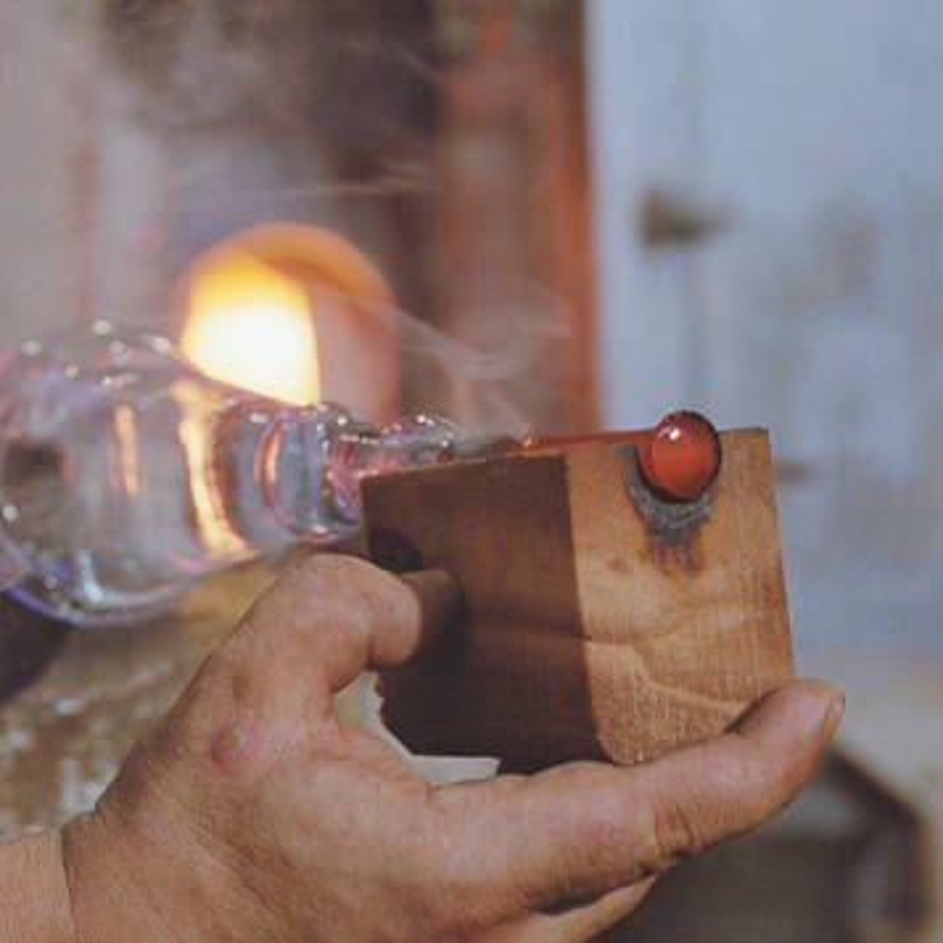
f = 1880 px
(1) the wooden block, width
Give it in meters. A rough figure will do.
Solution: ~0.09 m
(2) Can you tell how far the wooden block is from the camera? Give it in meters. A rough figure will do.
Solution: ~0.40 m
